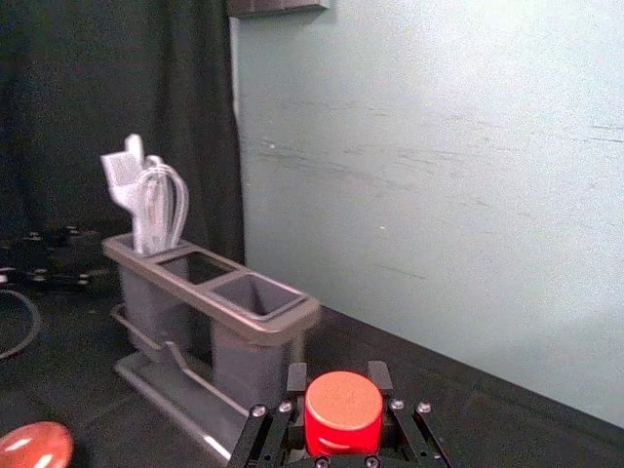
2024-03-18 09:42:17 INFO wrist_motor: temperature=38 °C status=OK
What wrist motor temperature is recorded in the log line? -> 38 °C
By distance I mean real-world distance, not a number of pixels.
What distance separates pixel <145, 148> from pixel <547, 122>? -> roughly 85 cm
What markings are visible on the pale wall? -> The pale wall bears dark, roughly horizontal scratches and scuff marks.
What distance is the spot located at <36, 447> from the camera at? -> roughly 32 cm
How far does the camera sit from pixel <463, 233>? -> roughly 75 cm
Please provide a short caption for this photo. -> Utensil caddy on a dark surface beside a pale wall
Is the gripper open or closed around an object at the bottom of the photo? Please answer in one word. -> Closed
